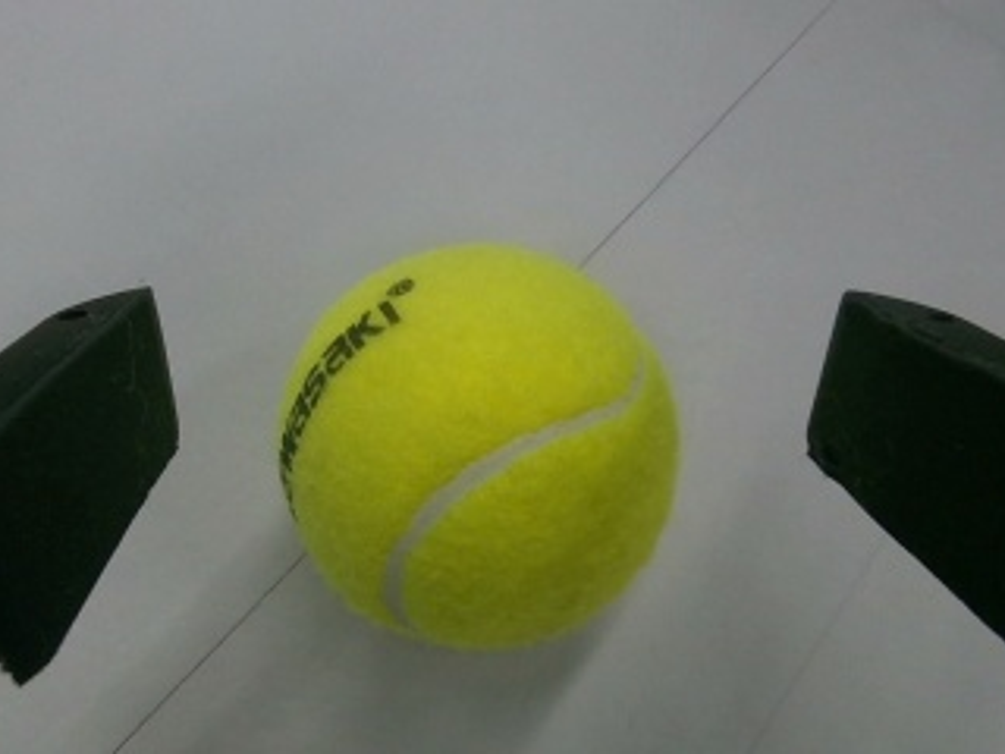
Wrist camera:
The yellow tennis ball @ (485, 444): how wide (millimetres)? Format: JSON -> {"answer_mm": 57}
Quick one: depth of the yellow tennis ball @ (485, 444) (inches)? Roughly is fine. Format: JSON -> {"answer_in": 3}
